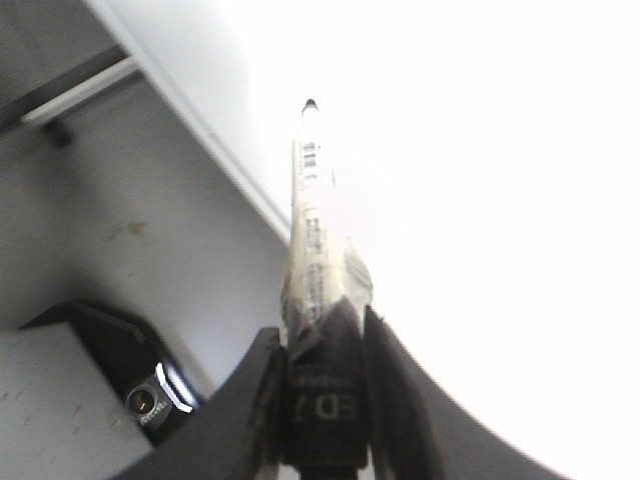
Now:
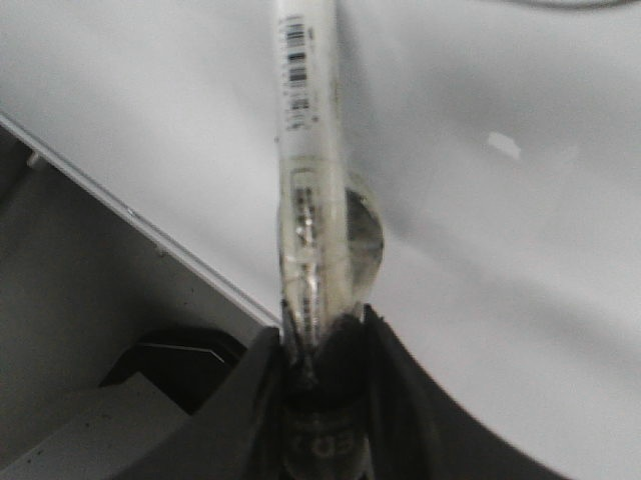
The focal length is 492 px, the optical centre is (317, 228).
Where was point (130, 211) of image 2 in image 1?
[206, 133]
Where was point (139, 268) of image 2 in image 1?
[86, 242]
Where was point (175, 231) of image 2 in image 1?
[239, 151]
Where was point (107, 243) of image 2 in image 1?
[63, 211]
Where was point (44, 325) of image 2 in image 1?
out of view
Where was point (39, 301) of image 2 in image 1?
out of view
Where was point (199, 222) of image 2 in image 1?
[267, 144]
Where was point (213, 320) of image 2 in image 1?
[141, 308]
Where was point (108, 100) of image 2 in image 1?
[249, 50]
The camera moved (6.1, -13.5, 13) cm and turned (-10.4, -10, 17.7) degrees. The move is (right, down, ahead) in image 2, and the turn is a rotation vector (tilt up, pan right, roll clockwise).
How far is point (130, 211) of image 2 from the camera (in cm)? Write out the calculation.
In image 1: (206, 133)
Lens distortion: small
Corrected for the turn = (206, 133) rotated by (10.4, 10, -17.7) degrees = (252, 68)
Disparity in y = 68 - 211 = -143 px
Pixels from centre = 68 - 228 = -160 px
Depth = (focal length * move down - pixels from centre * move ahead) / disparity = (492 * (-13.5) - (-160) * 13) / (-143) = (-6642 - (-2080)) / (-143) = -4562 / (-143) = 31.9 cm
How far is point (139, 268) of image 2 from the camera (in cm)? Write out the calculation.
In image 1: (86, 242)
Lens distortion: small
Corrected for the turn = (86, 242) rotated by (10.4, 10, -17.7) degrees = (184, 208)
Disparity in y = 208 - 268 = -60 px
Pixels from centre = 208 - 228 = -20 px
Depth = (focal length * move down - pixels from centre * move ahead) / disparity = (492 * (-13.5) - (-20) * 13) / (-60) = (-6642 - (-260)) / (-60) = -6382 / (-60) = 106.4 cm
